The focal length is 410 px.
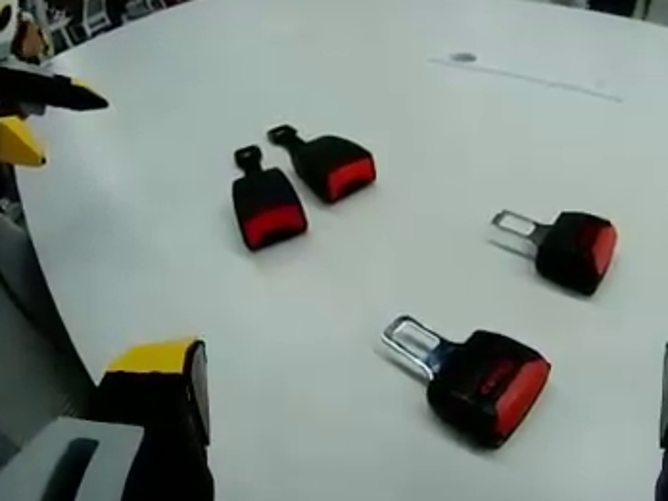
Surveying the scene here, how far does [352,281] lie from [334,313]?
1.15 inches

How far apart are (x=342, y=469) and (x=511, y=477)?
0.08 m

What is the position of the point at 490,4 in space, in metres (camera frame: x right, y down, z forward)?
(0.410, -0.666, 0.900)

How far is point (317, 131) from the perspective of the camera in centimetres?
44.2

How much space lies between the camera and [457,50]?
600mm

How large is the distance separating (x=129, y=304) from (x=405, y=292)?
208 mm

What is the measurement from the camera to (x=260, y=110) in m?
0.51

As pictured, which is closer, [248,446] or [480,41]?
[248,446]

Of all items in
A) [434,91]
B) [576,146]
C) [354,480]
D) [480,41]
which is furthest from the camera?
[480,41]

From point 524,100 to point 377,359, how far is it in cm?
37.9

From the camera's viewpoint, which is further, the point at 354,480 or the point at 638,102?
the point at 638,102

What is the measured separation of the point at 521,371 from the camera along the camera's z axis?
0.17 meters

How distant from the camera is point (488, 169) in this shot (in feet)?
1.11

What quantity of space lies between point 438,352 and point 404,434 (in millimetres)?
49

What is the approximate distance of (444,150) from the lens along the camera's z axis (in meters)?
0.37

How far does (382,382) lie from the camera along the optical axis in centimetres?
21.6

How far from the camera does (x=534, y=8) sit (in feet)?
2.75

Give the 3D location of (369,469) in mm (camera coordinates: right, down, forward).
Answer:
(12, 109, 181)

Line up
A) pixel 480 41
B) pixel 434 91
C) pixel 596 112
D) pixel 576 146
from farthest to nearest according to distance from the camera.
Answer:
pixel 480 41 > pixel 434 91 > pixel 596 112 > pixel 576 146

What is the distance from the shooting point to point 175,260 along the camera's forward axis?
31.7cm

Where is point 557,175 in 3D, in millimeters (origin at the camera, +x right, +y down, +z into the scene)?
(197, -62, 317)

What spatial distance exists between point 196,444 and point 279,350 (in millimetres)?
155
